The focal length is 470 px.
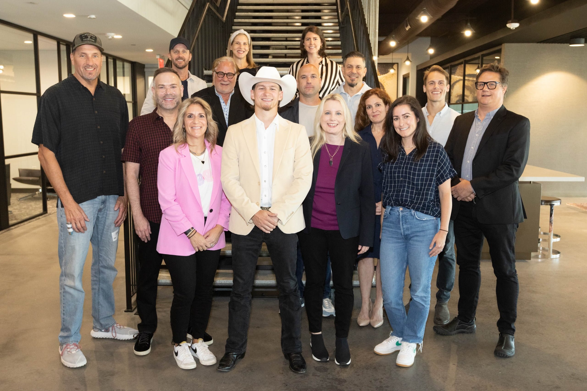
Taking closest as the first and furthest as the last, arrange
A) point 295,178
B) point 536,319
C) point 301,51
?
point 295,178
point 536,319
point 301,51

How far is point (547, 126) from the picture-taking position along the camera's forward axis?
10031 millimetres

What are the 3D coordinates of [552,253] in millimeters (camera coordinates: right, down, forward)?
(3125, 701, 5727)

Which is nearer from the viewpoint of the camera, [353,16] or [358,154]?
[358,154]

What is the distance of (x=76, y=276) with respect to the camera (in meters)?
3.04

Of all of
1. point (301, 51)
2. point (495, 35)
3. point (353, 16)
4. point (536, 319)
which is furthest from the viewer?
point (495, 35)

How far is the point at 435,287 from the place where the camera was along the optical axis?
4.61m

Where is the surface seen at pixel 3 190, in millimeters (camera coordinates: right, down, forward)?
(-4215, -80, 6895)

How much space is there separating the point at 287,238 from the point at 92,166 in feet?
4.45

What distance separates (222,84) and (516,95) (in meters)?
8.29

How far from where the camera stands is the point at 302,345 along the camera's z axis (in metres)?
3.34

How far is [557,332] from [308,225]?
2151 millimetres

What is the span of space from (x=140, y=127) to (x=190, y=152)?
16.4 inches

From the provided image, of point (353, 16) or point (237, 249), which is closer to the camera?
point (237, 249)

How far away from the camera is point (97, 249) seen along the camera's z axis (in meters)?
3.28

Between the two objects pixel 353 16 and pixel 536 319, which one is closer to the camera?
pixel 536 319

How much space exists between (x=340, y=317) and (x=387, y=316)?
0.64 metres

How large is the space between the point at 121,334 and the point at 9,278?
2.21 meters

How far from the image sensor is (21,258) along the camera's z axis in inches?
220

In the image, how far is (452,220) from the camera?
3.49 metres

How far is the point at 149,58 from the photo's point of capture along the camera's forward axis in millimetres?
11648

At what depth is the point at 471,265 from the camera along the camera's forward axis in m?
3.39

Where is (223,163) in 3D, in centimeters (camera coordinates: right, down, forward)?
(-42, -19, 288)
